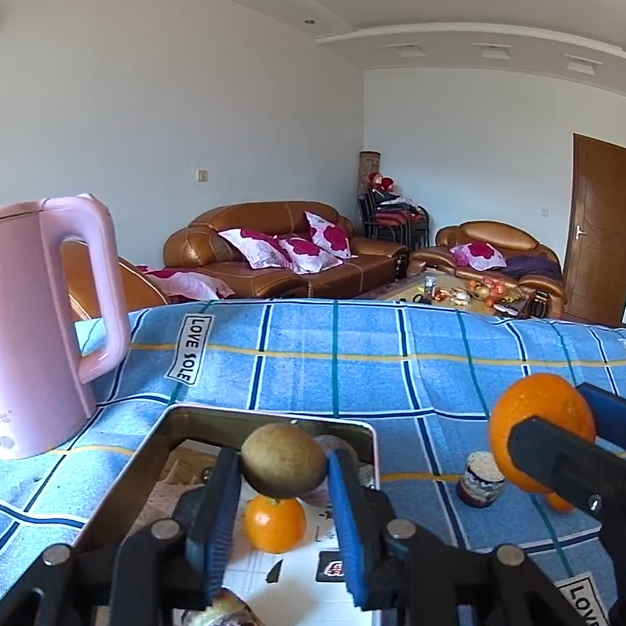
If a cord tied at the lens exactly reached the brownish-green round fruit located at (282, 461), would it be too short for the pink kettle located at (23, 375)?
(a) yes
(b) no
(a)
Does moving the pink kettle located at (23, 375) a short way to the right in the image take it farther from the brownish-green round fruit located at (282, 461)?
(a) yes
(b) no
(b)
Which way would a fan aimed from the pink kettle located at (23, 375) at the brownish-green round fruit located at (282, 461) push the air, left or right as seen by the camera?
(a) left
(b) right
(b)
Does the brownish-green round fruit located at (282, 461) fall short of being as far from the camera as the pink kettle located at (23, 375)?
(a) no
(b) yes
(b)
